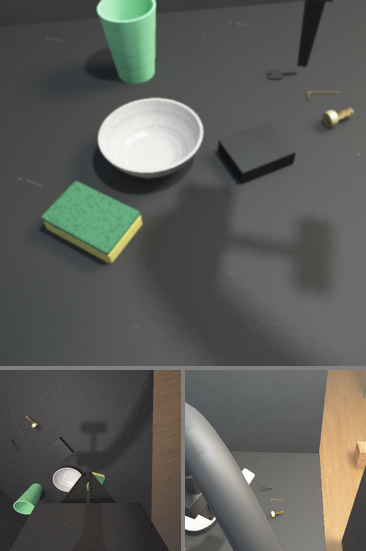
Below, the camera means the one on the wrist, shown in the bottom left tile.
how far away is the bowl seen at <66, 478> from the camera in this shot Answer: Its depth is about 0.445 meters.
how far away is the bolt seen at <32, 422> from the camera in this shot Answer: Its depth is about 0.312 meters.
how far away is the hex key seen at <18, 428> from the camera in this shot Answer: Its depth is about 0.329 meters.
